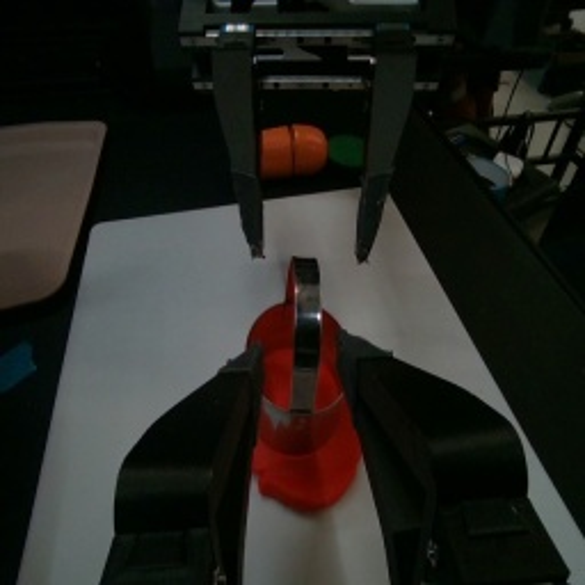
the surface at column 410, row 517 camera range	10 centimetres.
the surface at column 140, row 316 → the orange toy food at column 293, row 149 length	17 centimetres.
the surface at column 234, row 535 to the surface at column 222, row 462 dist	3 centimetres.
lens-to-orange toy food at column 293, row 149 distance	33 centimetres.
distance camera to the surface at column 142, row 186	34 centimetres.
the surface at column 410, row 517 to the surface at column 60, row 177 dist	38 centimetres.
